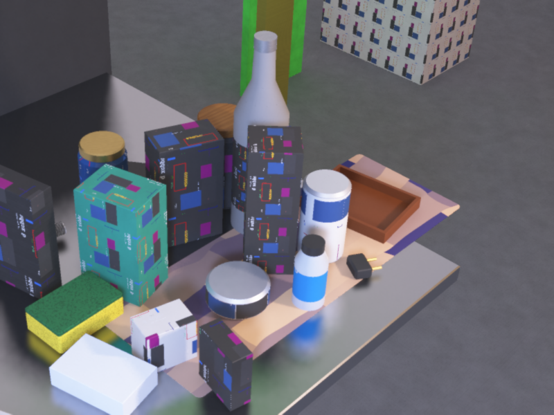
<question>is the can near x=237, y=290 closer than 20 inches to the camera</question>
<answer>no</answer>
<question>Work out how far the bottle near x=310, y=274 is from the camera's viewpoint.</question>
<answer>around 46.3 inches</answer>
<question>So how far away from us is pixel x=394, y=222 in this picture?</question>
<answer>around 53.1 inches</answer>
